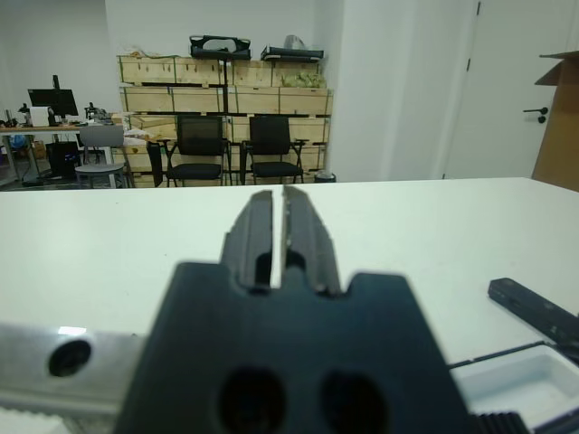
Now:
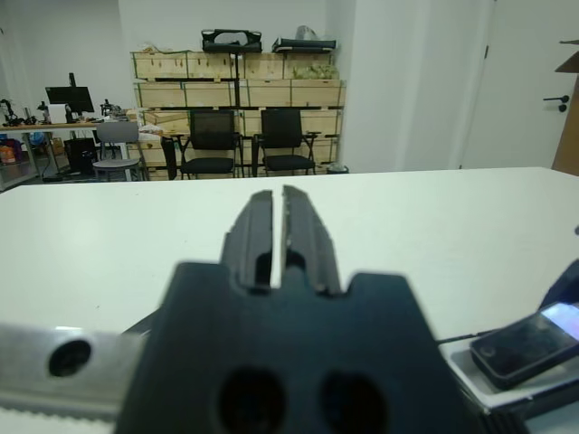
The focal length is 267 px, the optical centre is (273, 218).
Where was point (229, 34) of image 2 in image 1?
[218, 41]
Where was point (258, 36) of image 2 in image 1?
[247, 44]
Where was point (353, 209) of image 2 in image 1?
[342, 218]
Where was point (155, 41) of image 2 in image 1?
[142, 45]
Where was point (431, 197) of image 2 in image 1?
[419, 207]
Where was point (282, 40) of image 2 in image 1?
[271, 48]
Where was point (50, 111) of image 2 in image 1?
[32, 114]
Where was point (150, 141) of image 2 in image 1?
[136, 146]
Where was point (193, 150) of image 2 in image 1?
[179, 155]
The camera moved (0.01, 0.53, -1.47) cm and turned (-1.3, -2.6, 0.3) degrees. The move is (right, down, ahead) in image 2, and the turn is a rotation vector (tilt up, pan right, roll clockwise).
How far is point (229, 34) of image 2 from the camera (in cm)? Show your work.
Match in image 1: (218, 41)
Lens distortion: small
Corrected for the turn = (218, 41) rotated by (1.3, 2.6, -0.3) degrees = (229, 34)
Disparity in x = 229 − 229 = 0 px, too small to triangulate
Estimated depth ≈ 245.1 cm
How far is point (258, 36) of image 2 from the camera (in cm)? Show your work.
Match in image 1: (247, 44)
Lens distortion: small
Corrected for the turn = (247, 44) rotated by (1.3, 2.6, -0.3) degrees = (258, 36)
Disparity in x = 258 − 258 = 0 px, too small to triangulate
Estimated depth ≈ 244.8 cm
